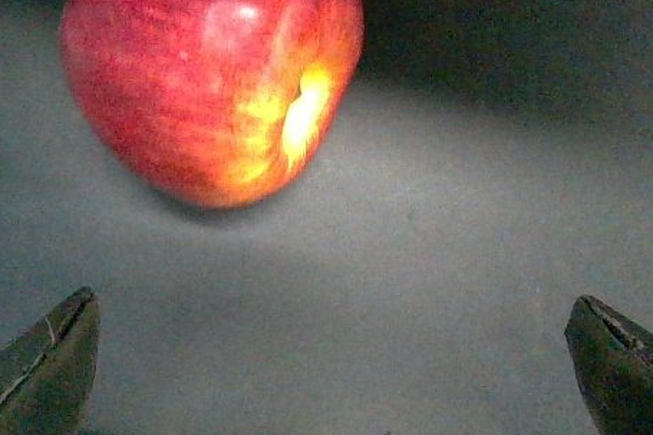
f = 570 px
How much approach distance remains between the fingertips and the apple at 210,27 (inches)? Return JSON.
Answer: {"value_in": 1.9}
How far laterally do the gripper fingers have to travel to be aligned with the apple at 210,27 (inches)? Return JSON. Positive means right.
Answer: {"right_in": -1.0}
